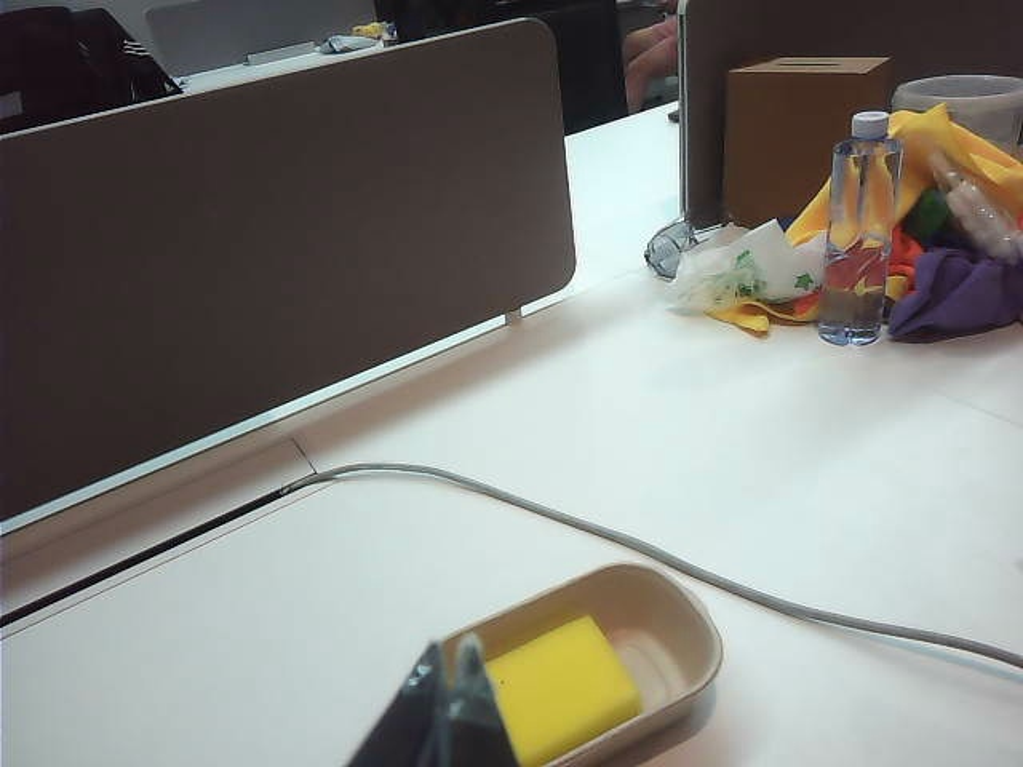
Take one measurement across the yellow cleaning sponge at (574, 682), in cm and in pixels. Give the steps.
Actual span ≈ 8.1 cm
Opposite edges: (505, 720), (619, 659)
Apparent span = √((619 - 505)² + (720 - 659)²) = 129 px
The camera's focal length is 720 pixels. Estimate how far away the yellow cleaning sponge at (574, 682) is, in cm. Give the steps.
Distance = focal length · actual span / apparent span = 720 · 8.1 / 129 = 45.2 cm
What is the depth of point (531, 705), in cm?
44.6
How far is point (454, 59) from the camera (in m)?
0.735
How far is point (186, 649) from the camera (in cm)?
55.7
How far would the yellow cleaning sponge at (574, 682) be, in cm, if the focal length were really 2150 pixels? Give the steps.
Distance = focal length · actual span / apparent span = 2150 · 8.1 / 129 = 135.0 cm
